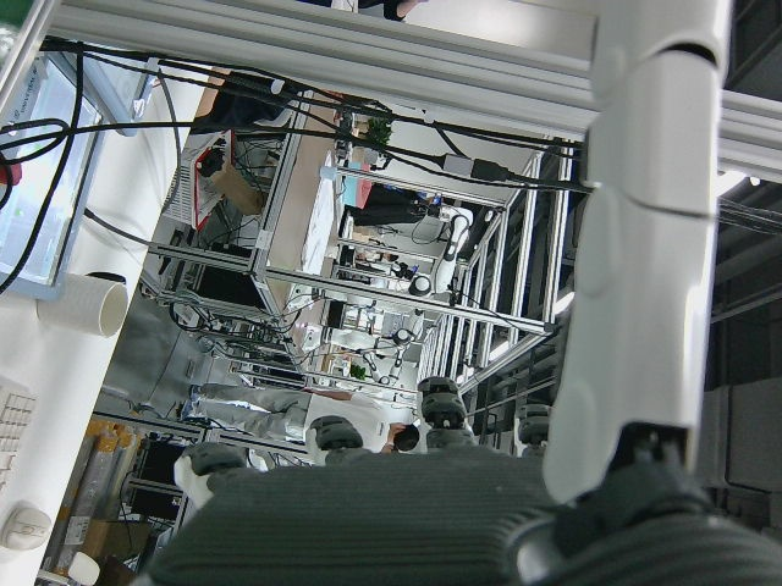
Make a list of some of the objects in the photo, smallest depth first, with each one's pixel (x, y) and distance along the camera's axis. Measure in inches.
- computer monitor: [51, 93], 26.7 in
- white keyboard: [17, 404], 30.2 in
- white cup: [87, 304], 31.4 in
- white computer mouse: [27, 528], 33.3 in

